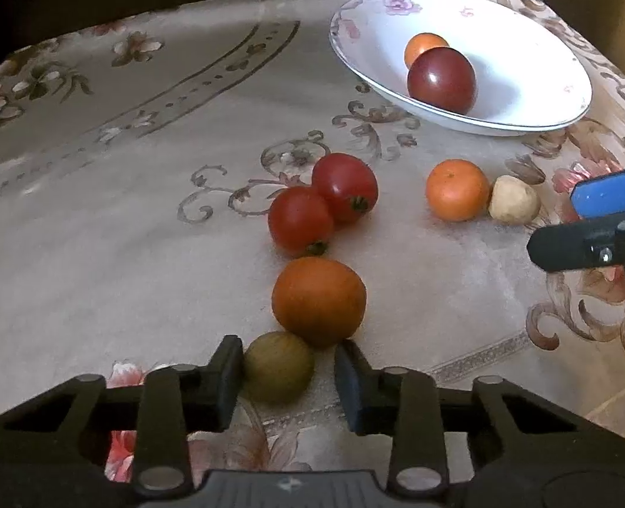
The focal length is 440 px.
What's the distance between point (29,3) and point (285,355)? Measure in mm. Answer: About 328 millimetres apart.
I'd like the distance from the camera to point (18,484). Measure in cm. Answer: 4.8 centimetres from the camera.
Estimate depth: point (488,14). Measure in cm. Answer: The depth is 27.8 centimetres.
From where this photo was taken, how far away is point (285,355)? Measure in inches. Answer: It's roughly 5.4 inches from the lens.
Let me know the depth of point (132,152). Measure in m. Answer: Depth: 0.216 metres.
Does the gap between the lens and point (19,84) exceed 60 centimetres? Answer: No.
